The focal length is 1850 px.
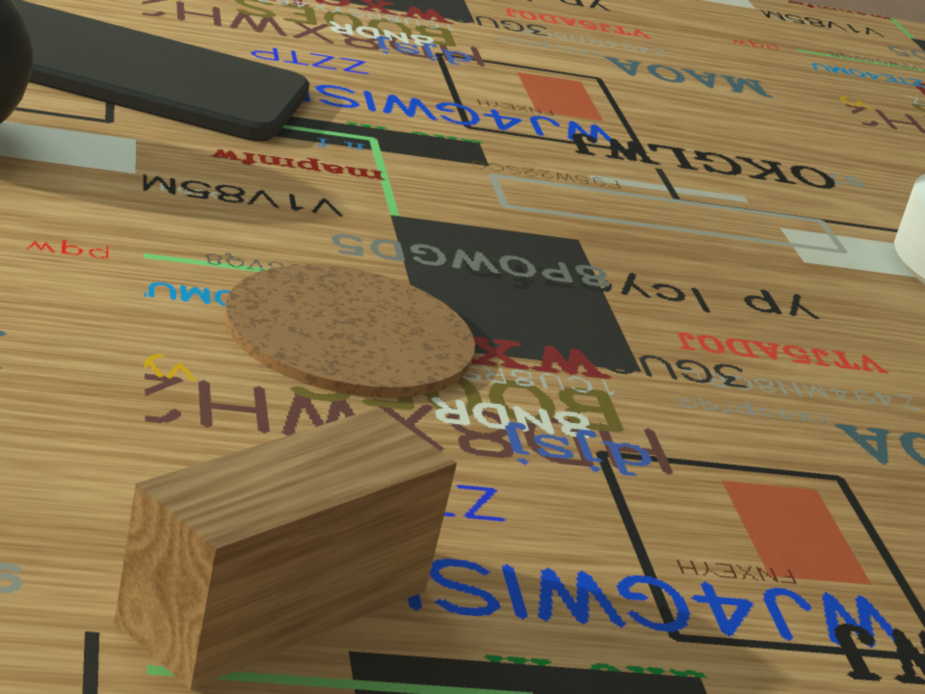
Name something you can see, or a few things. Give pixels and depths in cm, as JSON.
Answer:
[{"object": "block", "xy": [280, 543], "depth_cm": 45.0}]

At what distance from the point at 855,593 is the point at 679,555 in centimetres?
5.4

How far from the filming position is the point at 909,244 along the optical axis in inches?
31.13

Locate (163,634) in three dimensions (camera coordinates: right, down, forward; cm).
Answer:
(-7.3, 7.1, 45.4)

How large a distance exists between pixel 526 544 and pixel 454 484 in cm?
3.4

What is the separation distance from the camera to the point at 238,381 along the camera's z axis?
0.589 meters

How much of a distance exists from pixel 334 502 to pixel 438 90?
44.3 centimetres

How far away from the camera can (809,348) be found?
0.704m

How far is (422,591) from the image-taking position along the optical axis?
0.508 m

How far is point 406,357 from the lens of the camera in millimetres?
619

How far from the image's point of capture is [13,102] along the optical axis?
2.261 feet

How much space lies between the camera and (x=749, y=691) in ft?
1.639

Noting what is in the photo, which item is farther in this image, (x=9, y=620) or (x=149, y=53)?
(x=149, y=53)

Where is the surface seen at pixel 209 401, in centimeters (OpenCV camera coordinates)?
(-7.8, 1.7, 57.5)

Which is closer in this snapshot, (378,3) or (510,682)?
(510,682)

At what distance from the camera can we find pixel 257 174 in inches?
29.09

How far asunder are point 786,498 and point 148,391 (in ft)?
0.676

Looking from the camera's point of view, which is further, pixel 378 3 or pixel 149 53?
pixel 378 3
